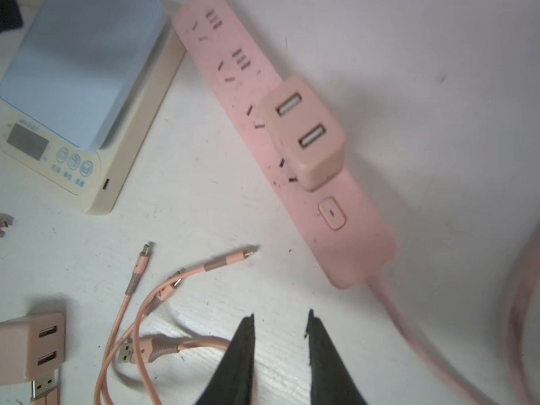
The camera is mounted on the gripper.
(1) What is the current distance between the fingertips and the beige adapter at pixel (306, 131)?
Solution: 3.1 inches
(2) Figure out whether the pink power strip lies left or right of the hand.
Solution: right
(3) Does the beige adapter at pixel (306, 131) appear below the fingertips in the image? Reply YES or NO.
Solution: NO
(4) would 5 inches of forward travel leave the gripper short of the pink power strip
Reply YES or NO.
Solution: NO
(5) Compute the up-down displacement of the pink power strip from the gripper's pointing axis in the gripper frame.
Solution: up: 0.7 inches
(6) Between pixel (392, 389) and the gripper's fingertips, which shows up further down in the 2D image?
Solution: pixel (392, 389)
